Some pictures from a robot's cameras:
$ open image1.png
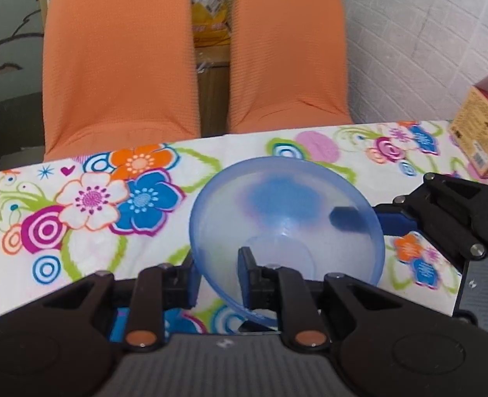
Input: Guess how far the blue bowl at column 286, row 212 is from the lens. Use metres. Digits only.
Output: 0.173
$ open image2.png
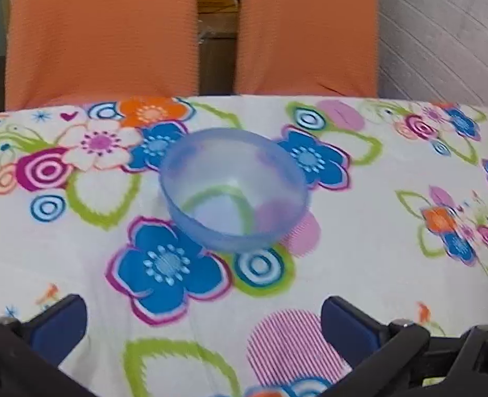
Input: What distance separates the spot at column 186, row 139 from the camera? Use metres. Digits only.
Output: 0.273
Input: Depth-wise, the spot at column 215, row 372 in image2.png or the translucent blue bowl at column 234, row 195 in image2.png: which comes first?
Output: spot at column 215, row 372 in image2.png
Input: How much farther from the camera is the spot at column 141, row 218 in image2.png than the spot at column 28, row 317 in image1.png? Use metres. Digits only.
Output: 0.211
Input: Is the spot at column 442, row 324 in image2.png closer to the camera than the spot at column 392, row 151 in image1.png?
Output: Yes.
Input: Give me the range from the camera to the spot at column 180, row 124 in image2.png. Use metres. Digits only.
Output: 0.349
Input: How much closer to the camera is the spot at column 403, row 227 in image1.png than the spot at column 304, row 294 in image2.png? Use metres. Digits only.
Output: 0.110
